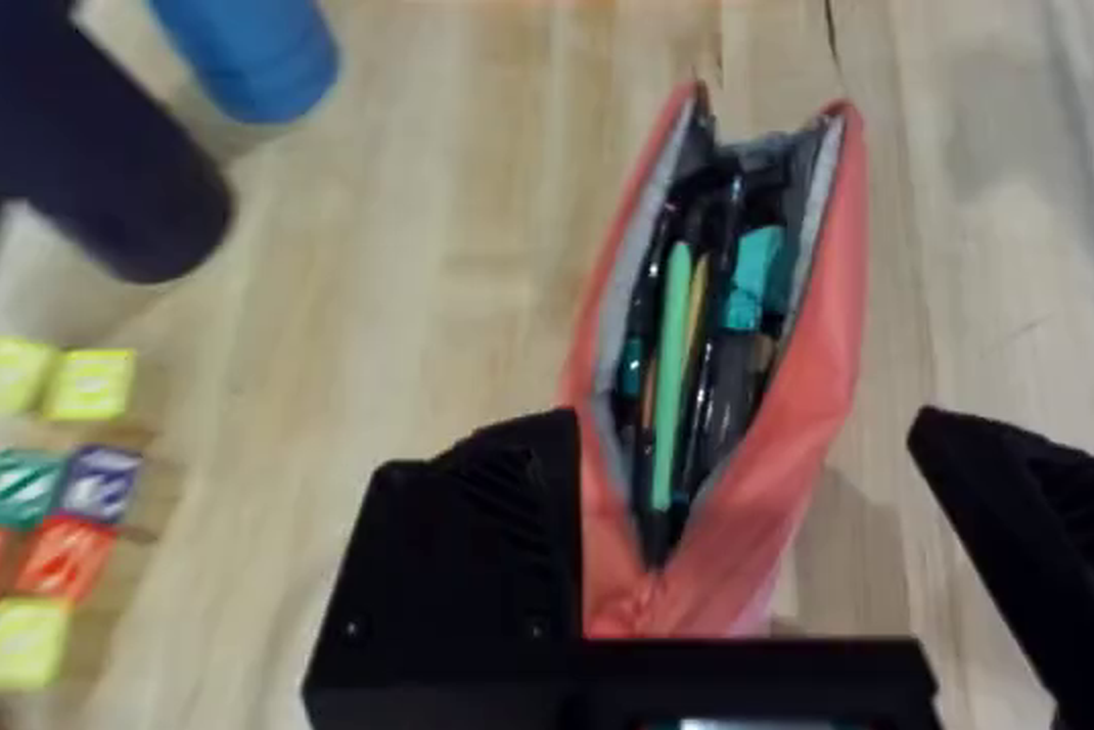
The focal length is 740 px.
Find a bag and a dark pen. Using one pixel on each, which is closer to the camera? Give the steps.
Bag: at (808, 307), depth: about 25.3 cm
Dark pen: at (726, 244), depth: about 31.3 cm
Comparison: 25.3 < 31.3
Closer to the camera: bag
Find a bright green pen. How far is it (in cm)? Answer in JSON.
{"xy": [667, 389], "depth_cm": 28.9}
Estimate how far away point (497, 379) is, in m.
0.338
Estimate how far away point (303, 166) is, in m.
0.381
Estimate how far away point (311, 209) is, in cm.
37.2
